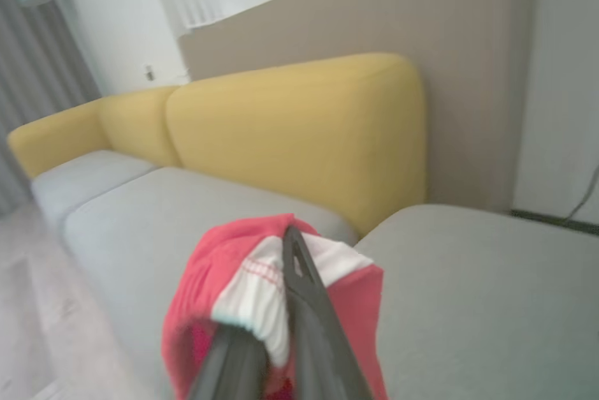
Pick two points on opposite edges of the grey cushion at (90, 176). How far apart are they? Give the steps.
True span ≈ 53.8 cm
Edges: (41, 209), (123, 155)
Span in pixels = √((123 − 41)² + (209 − 155)²) = 98 px
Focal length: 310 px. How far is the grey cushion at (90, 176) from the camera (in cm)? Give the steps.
Distance from the camera = focal length × true span ÷ span in pixels = 310 × 53.8 ÷ 98 = 170.2 cm
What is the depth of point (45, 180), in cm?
191.4
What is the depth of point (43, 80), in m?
2.869
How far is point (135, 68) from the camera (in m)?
2.255
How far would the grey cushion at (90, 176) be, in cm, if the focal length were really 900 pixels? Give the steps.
Distance from the camera = focal length × true span ÷ span in pixels = 900 × 53.8 ÷ 98 = 494.1 cm
